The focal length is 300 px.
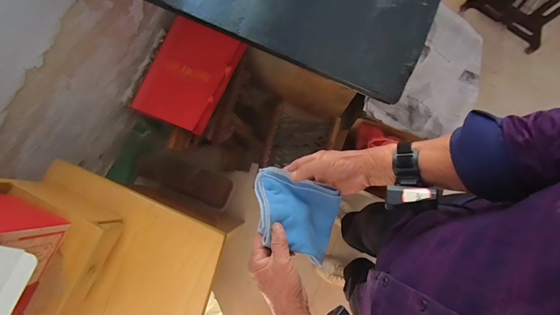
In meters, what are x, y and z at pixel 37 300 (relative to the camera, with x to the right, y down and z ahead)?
(-0.419, 0.247, 0.522)

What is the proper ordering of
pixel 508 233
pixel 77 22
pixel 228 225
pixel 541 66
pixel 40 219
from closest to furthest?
pixel 508 233 → pixel 40 219 → pixel 77 22 → pixel 228 225 → pixel 541 66

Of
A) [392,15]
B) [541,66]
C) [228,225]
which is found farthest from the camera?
[541,66]

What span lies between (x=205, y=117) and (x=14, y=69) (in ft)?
1.555

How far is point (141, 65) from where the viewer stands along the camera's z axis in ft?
3.511

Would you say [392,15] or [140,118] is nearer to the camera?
[392,15]

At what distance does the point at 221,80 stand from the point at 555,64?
173.6 centimetres

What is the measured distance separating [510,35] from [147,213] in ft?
5.947

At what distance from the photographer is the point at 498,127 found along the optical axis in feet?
1.244

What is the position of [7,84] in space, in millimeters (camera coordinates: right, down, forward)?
(-628, -169, 696)

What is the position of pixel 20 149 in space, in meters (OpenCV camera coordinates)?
(-0.683, -0.021, 0.793)

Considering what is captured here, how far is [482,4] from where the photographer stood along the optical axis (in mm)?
1468

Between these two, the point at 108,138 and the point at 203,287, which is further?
the point at 108,138

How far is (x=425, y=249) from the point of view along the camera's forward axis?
1.206 feet

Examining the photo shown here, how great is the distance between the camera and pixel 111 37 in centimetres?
90.1

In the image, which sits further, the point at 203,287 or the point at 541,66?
the point at 541,66

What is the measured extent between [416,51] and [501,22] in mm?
1314

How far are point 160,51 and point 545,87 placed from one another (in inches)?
74.65

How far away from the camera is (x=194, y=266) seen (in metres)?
0.630

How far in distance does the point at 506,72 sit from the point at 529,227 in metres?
1.681

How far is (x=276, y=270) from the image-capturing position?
42.1cm

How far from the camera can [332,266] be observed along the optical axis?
4.196 ft

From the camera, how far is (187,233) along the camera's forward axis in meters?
0.638
